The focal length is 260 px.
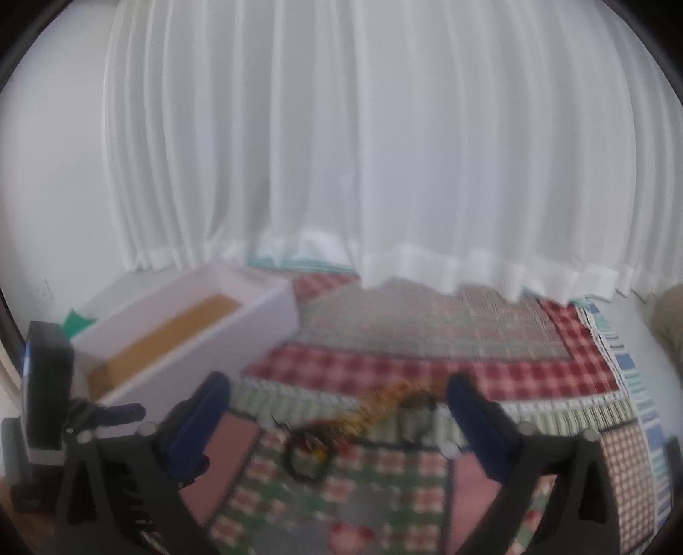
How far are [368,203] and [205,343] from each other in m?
0.396

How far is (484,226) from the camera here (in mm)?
503

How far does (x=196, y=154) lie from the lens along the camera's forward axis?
2.148 feet

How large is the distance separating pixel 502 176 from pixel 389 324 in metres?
0.402

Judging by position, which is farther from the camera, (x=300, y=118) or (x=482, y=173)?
(x=300, y=118)

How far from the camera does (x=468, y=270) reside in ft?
1.824

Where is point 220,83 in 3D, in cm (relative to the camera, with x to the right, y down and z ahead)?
(-33.1, -59.5, 50.4)

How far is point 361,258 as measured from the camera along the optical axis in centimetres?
57.2

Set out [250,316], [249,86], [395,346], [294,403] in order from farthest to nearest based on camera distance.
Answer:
[249,86] > [395,346] > [250,316] > [294,403]

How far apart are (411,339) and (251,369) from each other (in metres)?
0.280

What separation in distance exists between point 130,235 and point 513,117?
1366mm

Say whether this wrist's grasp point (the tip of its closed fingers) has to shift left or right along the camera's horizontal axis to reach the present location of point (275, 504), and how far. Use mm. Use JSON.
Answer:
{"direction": "left", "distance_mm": 70}

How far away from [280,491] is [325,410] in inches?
5.14

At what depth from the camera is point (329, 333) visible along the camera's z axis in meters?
0.480

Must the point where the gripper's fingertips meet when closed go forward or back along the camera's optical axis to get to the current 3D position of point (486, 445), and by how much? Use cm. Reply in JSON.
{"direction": "back", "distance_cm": 6.2}

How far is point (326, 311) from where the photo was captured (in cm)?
54.3

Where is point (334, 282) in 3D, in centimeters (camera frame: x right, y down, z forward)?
(-0.6, -3.0, 64.7)

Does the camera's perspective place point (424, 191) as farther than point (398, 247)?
No

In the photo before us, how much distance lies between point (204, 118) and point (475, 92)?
27.93 inches

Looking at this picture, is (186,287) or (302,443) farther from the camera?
(186,287)

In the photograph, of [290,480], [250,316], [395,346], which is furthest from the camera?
[395,346]

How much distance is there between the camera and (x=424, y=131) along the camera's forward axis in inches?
17.79

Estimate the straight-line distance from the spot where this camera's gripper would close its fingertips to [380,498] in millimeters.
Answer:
209

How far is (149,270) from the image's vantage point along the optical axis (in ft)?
2.994

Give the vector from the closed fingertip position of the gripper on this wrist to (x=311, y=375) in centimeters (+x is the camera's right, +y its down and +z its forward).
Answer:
(-4.1, 8.8, 26.5)

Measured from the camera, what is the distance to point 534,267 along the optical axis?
485 millimetres

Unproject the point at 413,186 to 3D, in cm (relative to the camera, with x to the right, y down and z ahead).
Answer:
(16.5, -23.4, 51.9)
